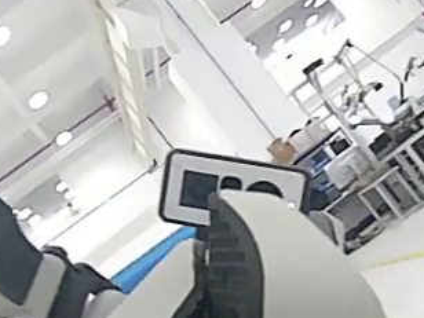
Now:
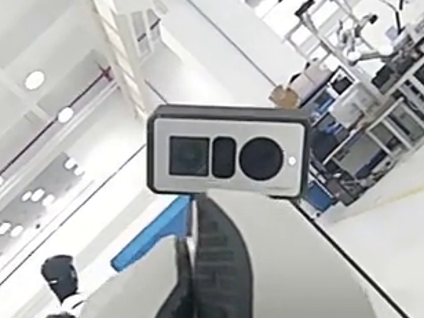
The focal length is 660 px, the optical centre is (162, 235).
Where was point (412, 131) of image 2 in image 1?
[403, 200]
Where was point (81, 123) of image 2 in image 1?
[78, 148]
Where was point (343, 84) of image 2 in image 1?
[341, 145]
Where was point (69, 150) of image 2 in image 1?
[62, 174]
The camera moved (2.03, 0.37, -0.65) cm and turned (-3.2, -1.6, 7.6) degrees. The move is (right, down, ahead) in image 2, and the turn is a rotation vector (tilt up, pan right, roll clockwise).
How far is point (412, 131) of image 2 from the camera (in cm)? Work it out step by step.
Match in image 1: (403, 200)
Lens distortion: small
With the camera's turn undone = (403, 200) rotated by (3.2, 1.6, -7.6) degrees = (416, 129)
Disparity in x = 416 - 412 = 4 px, too small to triangulate
Depth ~ 590.3 cm
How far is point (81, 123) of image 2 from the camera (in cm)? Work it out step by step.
Match in image 1: (78, 148)
Lens distortion: small
With the camera's turn undone = (78, 148) rotated by (3.2, 1.6, -7.6) degrees = (83, 121)
Disparity in x = 83 - 81 = 2 px, too small to triangulate
Depth ~ 672.7 cm
